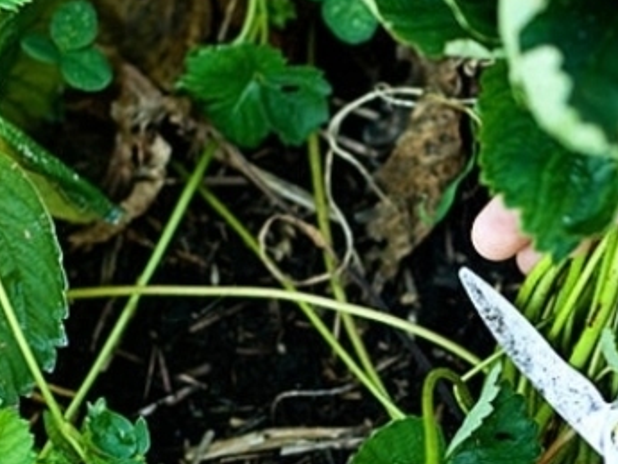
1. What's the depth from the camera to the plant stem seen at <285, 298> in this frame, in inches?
28 in
